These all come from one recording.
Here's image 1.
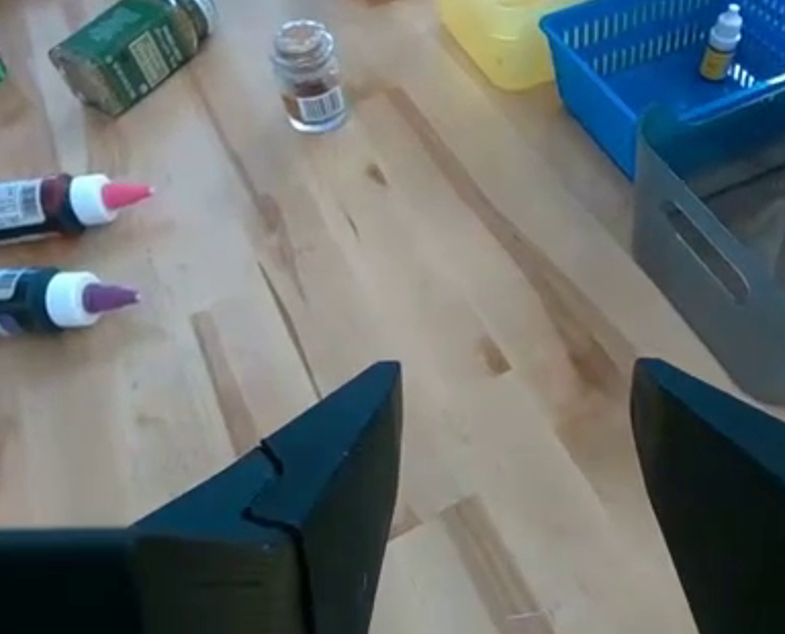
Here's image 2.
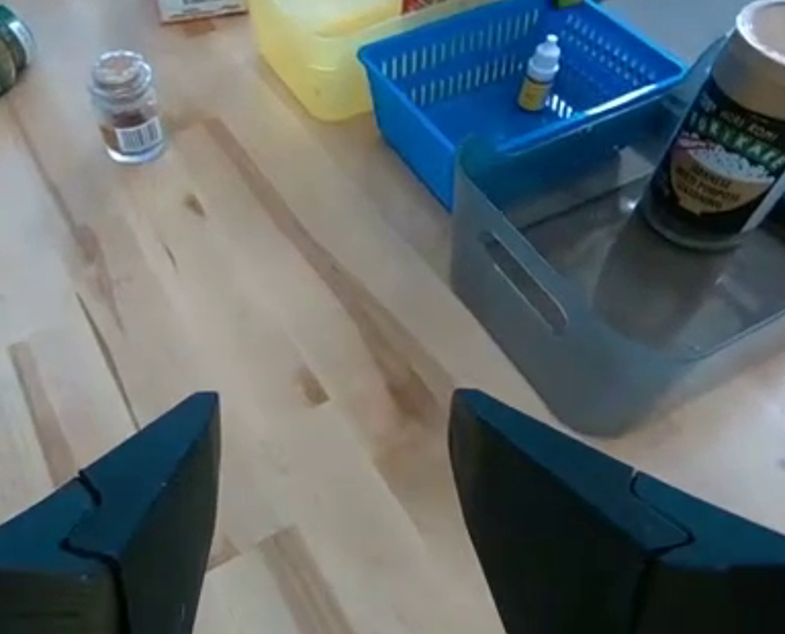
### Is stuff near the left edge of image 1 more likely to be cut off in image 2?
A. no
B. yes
B. yes

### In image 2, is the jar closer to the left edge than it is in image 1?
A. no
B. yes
B. yes

